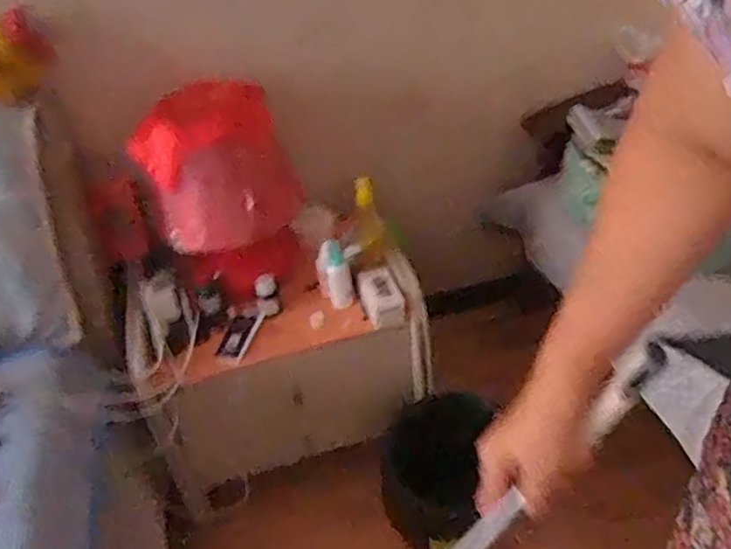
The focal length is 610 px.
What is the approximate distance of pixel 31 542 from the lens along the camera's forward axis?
2.928 feet

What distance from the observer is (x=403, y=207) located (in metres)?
1.35

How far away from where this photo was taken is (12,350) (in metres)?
0.99

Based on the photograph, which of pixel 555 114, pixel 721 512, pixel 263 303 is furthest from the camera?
pixel 555 114

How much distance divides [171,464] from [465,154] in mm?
871

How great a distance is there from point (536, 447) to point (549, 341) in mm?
84

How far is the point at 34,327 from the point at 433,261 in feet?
2.94

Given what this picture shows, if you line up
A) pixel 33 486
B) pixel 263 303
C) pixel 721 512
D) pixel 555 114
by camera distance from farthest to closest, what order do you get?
pixel 555 114
pixel 263 303
pixel 33 486
pixel 721 512

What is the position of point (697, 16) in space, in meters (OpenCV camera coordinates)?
(0.139, -0.108, 0.263)

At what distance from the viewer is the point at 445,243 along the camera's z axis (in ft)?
4.92

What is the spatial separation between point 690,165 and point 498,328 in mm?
1326

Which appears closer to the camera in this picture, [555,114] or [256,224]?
[256,224]

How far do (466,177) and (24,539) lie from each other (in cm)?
107.4

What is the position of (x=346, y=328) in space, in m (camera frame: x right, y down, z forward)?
(-0.035, 0.096, 1.099)

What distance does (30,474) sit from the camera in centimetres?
89.2

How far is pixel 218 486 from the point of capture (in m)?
1.21

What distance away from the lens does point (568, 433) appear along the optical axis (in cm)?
47.8

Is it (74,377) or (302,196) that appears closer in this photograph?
(74,377)

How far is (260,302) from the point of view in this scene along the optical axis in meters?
1.13

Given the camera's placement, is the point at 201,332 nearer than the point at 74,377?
No

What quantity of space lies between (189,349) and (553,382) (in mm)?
780

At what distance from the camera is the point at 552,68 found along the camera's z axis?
124.8 centimetres

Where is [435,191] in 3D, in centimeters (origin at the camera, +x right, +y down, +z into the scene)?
(15.4, -18.3, 136.8)
